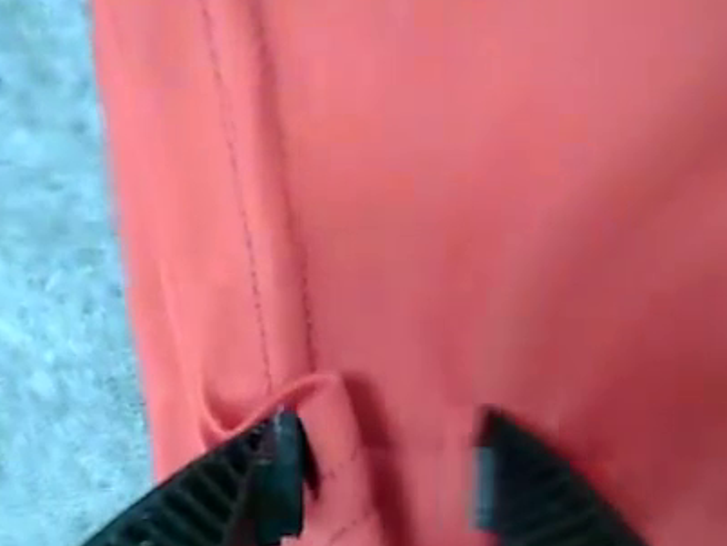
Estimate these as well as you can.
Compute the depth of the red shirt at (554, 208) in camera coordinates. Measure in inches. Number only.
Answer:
5.0
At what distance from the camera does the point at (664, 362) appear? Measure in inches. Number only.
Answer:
5.3
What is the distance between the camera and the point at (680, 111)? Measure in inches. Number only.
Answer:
4.8
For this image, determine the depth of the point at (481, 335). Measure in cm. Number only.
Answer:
13.4
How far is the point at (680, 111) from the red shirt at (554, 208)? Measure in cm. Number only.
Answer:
2.2
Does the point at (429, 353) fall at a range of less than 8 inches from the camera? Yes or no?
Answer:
Yes.
